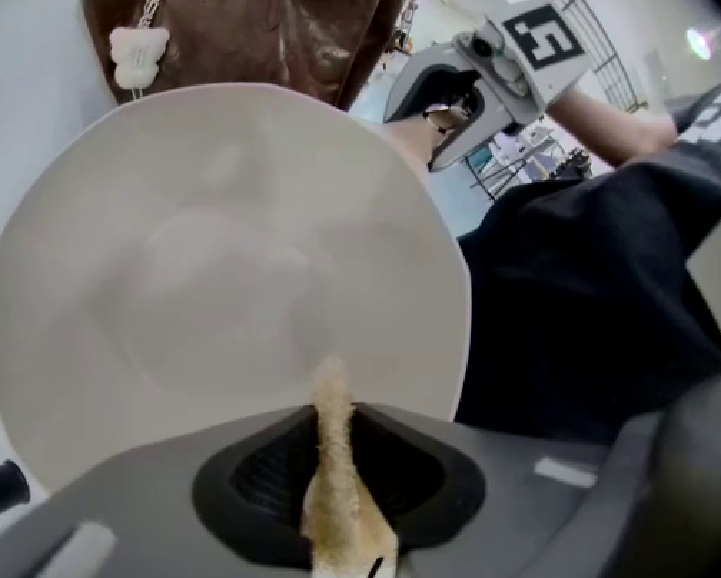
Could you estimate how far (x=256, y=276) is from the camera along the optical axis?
172mm

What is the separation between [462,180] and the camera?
5.641ft

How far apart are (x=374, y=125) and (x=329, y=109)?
0.041 m

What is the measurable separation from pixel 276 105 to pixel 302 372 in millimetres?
231

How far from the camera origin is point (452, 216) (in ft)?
5.160

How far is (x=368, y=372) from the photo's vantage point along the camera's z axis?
0.566 ft

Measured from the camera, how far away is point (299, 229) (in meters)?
0.198

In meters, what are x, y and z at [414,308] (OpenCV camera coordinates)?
(0.044, 0.016, 0.176)

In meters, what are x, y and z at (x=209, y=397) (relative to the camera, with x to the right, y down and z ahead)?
(-0.115, 0.084, 0.130)

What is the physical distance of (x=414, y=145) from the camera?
17.7 centimetres

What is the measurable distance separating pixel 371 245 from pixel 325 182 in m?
0.073

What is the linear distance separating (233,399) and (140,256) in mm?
147

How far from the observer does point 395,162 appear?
0.556 feet

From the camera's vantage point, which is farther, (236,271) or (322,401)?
(236,271)

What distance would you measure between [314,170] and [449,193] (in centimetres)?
175.5

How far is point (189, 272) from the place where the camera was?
146 mm

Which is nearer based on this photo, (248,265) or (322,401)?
(322,401)

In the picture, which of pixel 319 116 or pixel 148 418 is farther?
pixel 319 116

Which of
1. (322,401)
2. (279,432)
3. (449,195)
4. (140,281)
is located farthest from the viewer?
(449,195)

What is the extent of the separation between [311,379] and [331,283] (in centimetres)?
8.9

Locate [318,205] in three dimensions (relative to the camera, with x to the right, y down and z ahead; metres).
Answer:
(-0.039, -0.080, 0.196)

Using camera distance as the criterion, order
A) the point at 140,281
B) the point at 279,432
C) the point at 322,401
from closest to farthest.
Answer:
1. the point at 279,432
2. the point at 322,401
3. the point at 140,281

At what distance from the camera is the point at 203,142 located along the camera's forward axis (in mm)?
135
